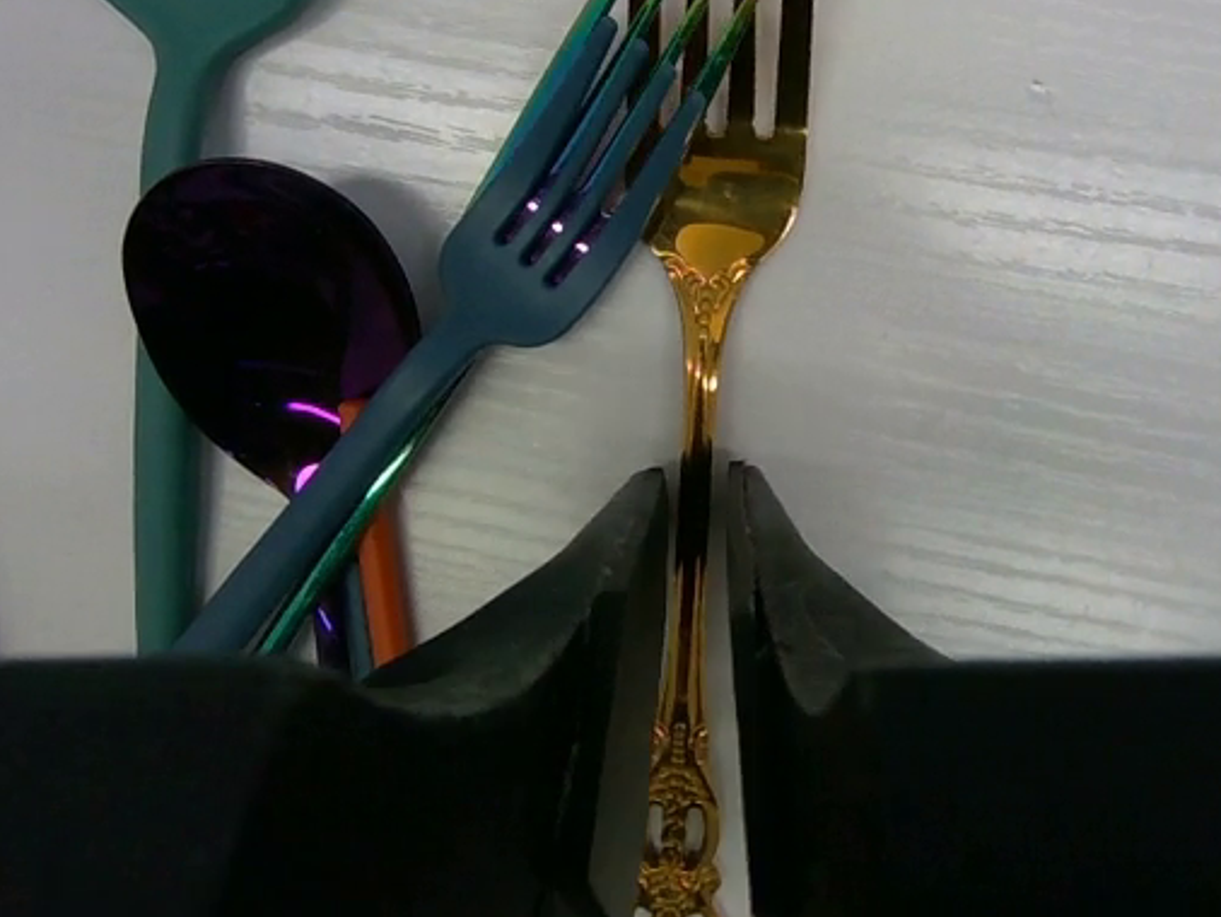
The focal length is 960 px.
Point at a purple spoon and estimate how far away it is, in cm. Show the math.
Pixel: (254, 300)
Endpoints: (135, 206), (372, 393)
Span in pixels = √((372 - 135)² + (393 - 206)²) = 302 px
True span ≈ 4.1 cm
Distance from the camera = focal length × true span / span in pixels = 960 × 4.1 / 302 = 13.0 cm
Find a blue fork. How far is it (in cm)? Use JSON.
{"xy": [546, 252], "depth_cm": 14.0}
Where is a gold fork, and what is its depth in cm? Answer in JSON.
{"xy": [722, 189], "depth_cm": 14.1}
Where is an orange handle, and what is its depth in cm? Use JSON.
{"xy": [382, 577], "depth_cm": 15.1}
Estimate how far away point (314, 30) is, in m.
0.141
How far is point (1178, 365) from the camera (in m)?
0.148
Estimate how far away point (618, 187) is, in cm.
14.1
